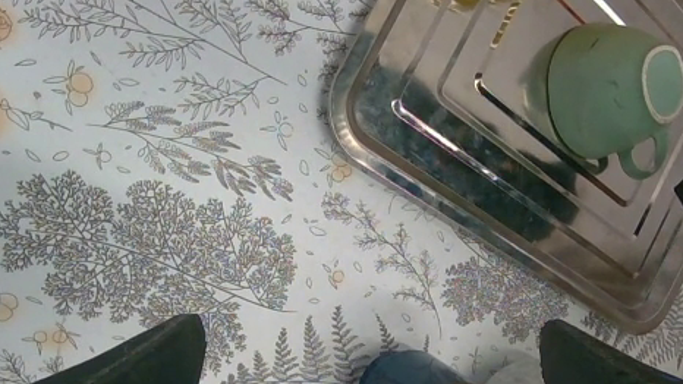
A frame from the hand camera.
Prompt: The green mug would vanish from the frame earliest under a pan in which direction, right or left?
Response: Left.

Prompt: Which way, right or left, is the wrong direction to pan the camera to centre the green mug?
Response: Left.

